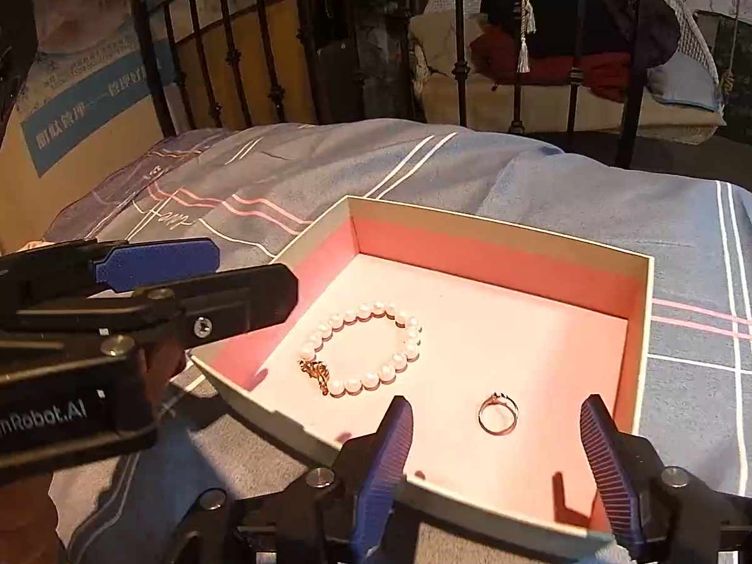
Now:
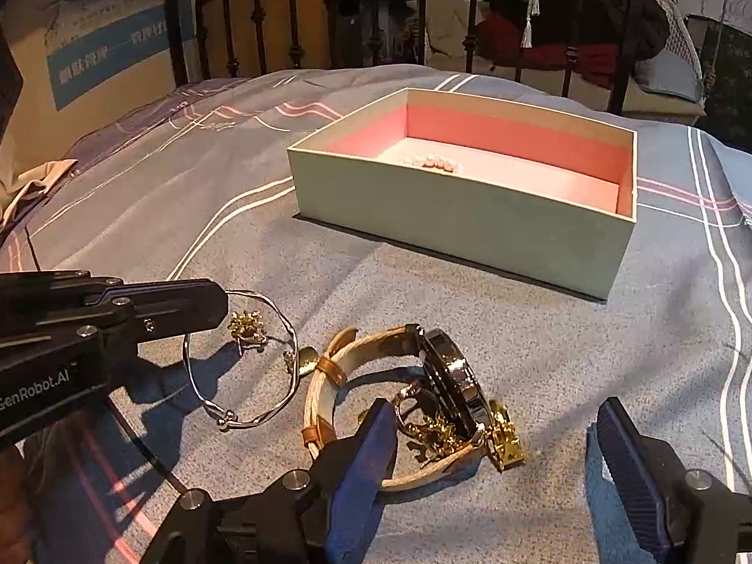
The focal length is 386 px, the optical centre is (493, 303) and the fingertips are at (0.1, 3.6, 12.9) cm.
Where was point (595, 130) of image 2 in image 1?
[598, 257]
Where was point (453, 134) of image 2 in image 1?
[415, 254]
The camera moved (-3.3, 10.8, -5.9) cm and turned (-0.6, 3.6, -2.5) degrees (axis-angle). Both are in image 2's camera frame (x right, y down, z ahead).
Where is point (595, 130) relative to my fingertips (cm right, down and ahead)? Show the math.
In image 1: (598, 257)
Lens distortion: too large to triangulate
Depth ≈ 26.8 cm
Right of the camera ≈ 7.9 cm
Down from the camera ≈ -13.3 cm
From the fingertips = (right, down, depth) - fingertips = (7.9, -13.3, 26.8) - (0.1, 3.6, 12.9) = (7.8, -16.9, 13.9) cm
Is that point where the fingertips would close? no
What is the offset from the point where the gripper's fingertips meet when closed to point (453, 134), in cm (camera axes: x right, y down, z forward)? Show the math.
In image 1: (415, 254)
Lens distortion: too large to triangulate
Depth ≈ 30.8 cm
Right of the camera ≈ -3.4 cm
Down from the camera ≈ -14.6 cm
From the fingertips = (right, down, depth) - fingertips = (-3.4, -14.6, 30.8) - (0.1, 3.6, 12.9) = (-3.5, -18.2, 17.9) cm
Is that point where the fingertips would close? no
